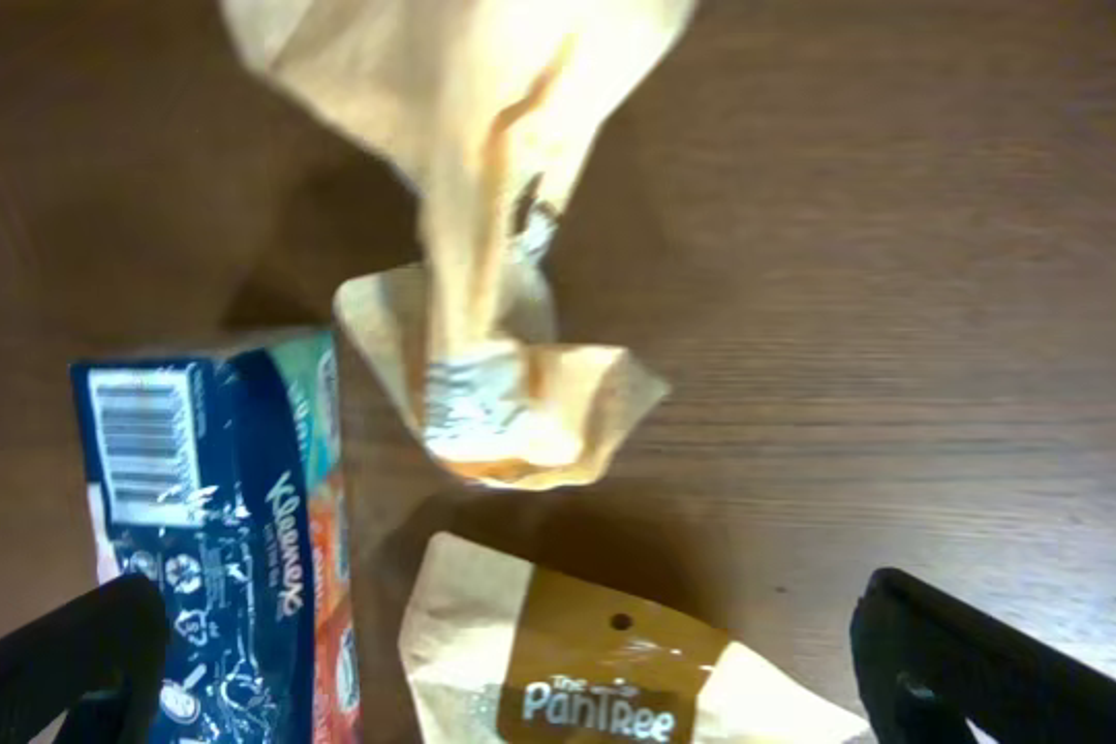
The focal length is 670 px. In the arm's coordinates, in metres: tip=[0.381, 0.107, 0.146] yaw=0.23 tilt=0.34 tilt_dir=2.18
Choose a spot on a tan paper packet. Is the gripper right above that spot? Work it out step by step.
Tan paper packet: pixel (472, 85)
Where the gripper would land: (572, 438)
Offset right in the picture ≈ -0.030 m
Offset up in the picture ≈ 0.099 m
Picture right, in the arm's axes = (cos(yaw), sin(yaw)) = (cos(0.23), sin(0.23)) = (0.974, 0.228)
Picture up, in the arm's axes = (-sin(yaw), cos(yaw)) = (-0.228, 0.974)
Move = offset right × picture right + offset up × picture up = -0.030 × (0.974, 0.228) + 0.099 × (-0.228, 0.974) = (-0.052, 0.090) m
Goal = tip + move = (0.381, 0.107) + (-0.052, 0.090) = (0.329, 0.197) m
Distance to move = √((-0.052)² + 0.090²) = 0.104 m
Lined up (within 0.02 m)? 0.104 ≥ 0.02, so no
